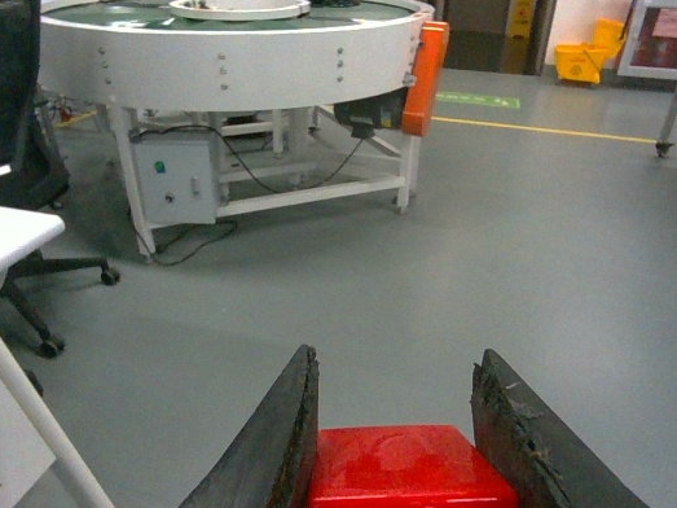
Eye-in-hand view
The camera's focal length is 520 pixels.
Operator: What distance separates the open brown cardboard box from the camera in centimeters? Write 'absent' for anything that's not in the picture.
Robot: absent
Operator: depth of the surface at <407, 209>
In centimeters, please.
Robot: around 247 centimeters
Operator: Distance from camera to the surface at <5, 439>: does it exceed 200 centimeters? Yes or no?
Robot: no
